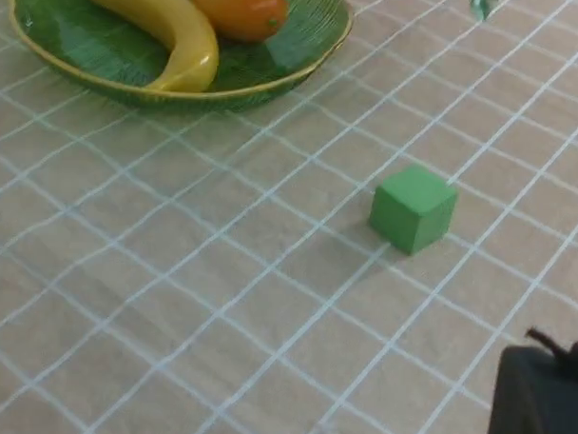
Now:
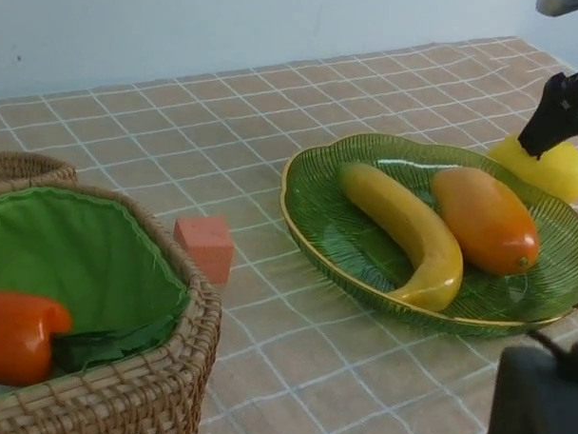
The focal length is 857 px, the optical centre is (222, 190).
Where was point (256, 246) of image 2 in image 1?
[1, 73]
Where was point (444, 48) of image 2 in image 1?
out of view
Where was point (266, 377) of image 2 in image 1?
[39, 203]
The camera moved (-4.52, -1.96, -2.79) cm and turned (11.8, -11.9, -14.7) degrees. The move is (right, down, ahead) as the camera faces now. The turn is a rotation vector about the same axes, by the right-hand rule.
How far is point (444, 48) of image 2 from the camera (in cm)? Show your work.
Match in image 1: out of view, so can't triangulate
Depth ≈ 114.1 cm
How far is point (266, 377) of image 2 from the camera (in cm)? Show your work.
Match in image 1: (39, 203)
Lens distortion: small
With the camera's turn undone = (39, 203) rotated by (-11.8, 11.9, 14.7) degrees = (197, 354)
Disparity in x = 197 − 266 = -69 px
Pixels from centre = 197 − 222 = -25 px
Depth = (focal length × move right − pixels from centre × move ahead) / disparity = (857 × (-4.52) − (-25) × (-2.79)) / (-69) = (-3873.64 − 69.75) / (-69) = -3943.39 / (-69) = 57.2 cm
